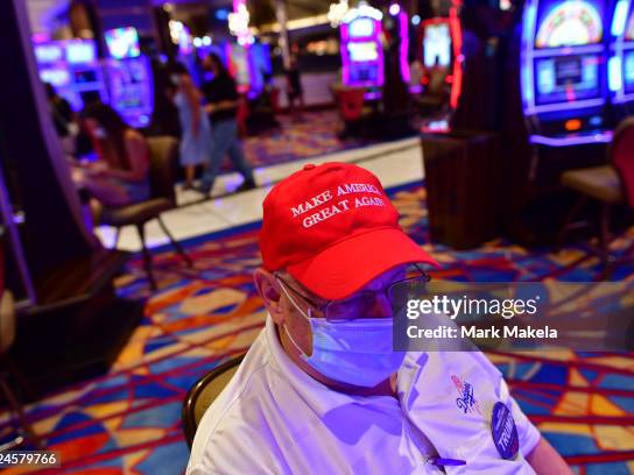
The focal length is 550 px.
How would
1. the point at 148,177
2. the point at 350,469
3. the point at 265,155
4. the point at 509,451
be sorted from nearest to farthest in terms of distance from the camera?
the point at 350,469 < the point at 509,451 < the point at 148,177 < the point at 265,155

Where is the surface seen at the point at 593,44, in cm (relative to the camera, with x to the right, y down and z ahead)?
(178, -124, 349)

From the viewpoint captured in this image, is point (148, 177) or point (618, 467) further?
point (148, 177)

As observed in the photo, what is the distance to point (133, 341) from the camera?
10.2ft

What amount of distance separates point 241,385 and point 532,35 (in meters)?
3.13

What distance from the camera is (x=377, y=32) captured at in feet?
26.6

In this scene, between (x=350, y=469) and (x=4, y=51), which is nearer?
(x=350, y=469)

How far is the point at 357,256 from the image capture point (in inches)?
34.3

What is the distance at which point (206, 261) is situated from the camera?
4.12 metres

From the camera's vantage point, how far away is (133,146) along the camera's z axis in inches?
145

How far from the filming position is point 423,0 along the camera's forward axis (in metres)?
12.8

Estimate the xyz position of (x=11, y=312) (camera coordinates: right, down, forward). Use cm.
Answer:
(-120, 29, 218)

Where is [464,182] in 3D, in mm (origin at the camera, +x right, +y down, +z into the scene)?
(987, -370, 3660)

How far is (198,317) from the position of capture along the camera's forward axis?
3281mm

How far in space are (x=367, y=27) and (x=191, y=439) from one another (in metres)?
7.96

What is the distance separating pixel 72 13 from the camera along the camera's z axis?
7.28m

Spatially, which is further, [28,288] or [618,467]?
[28,288]

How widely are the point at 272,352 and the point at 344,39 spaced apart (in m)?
8.04

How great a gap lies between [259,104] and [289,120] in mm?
1550

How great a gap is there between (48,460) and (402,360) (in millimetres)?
556

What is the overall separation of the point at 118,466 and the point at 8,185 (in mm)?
1372

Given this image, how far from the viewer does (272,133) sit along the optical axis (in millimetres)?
10912

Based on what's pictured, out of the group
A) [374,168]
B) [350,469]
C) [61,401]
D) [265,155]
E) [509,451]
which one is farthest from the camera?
[265,155]
